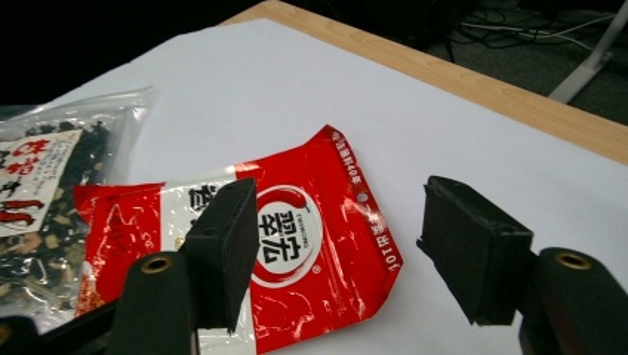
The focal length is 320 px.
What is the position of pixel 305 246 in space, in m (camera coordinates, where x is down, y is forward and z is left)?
(0.047, 0.223, 0.005)

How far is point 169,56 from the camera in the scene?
0.420 metres

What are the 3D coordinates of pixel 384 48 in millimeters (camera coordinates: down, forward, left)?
(-170, 415, -93)

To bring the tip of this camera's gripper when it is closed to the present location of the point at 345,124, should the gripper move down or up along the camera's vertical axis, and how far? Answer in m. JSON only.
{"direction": "up", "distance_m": 0.060}

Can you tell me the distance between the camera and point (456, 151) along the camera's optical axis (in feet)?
0.901

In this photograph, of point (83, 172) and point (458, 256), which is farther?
point (83, 172)

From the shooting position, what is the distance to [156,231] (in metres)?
0.235

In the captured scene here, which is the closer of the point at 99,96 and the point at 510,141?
the point at 510,141

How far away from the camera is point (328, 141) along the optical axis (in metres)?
0.274

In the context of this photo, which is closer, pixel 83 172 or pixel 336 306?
pixel 336 306

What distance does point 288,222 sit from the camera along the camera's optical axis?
241 mm

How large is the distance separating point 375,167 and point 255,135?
0.120m

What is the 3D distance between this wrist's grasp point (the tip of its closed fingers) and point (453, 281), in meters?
0.044

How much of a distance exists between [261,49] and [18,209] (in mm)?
298

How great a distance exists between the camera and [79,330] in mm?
60

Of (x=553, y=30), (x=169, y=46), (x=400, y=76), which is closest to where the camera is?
(x=400, y=76)

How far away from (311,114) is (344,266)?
17.0 cm

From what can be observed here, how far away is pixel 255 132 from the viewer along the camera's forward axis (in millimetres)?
315

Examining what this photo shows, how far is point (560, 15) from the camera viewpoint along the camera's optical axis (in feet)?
5.237

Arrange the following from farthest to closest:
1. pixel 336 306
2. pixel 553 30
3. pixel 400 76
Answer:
pixel 553 30
pixel 400 76
pixel 336 306

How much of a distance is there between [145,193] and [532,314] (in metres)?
0.253

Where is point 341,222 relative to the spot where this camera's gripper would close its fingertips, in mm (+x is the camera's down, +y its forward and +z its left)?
(22, 113, -11)

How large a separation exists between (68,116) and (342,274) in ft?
1.113

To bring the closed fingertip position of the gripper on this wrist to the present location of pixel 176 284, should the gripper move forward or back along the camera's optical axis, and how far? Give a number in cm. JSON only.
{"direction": "back", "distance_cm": 5.2}

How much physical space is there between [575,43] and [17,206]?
197.0 cm

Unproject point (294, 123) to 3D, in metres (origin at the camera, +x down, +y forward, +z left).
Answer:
(-0.054, 0.317, 0.019)

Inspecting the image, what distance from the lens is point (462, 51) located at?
4.933 ft
